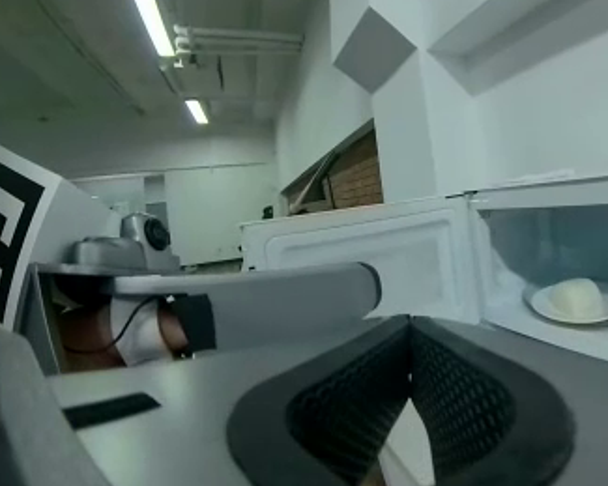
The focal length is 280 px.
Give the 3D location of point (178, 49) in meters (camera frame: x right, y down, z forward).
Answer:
(-1.484, -1.905, 2.698)

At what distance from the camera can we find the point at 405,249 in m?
0.41

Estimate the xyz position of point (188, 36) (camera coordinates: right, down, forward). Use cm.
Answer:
(-129.8, -189.0, 245.1)

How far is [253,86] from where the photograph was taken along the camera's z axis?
450.0 cm

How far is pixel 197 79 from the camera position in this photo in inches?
140.95

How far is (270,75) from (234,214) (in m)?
2.98

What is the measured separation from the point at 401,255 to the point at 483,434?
36.4 centimetres

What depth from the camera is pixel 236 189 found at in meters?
6.07

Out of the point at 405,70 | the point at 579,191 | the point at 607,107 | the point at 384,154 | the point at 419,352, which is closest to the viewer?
the point at 419,352

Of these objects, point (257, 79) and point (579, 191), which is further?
point (257, 79)

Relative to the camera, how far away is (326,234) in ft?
1.29

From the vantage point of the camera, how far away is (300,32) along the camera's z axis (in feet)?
9.02

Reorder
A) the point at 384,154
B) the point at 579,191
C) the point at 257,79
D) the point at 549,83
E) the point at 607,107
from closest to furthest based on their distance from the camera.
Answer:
the point at 579,191 → the point at 607,107 → the point at 549,83 → the point at 384,154 → the point at 257,79

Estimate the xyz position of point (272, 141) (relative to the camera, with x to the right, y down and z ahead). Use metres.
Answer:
(-0.736, -2.063, 5.876)

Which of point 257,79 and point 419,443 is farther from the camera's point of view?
point 257,79

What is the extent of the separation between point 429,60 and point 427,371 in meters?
0.90

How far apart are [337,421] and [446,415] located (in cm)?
3.7

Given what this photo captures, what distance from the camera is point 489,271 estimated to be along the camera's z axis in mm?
418

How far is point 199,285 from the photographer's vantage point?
0.10 meters

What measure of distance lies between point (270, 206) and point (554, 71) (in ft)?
19.09

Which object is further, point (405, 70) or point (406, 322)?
point (405, 70)

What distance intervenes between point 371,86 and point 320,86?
1.25m

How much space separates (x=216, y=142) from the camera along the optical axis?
5936mm
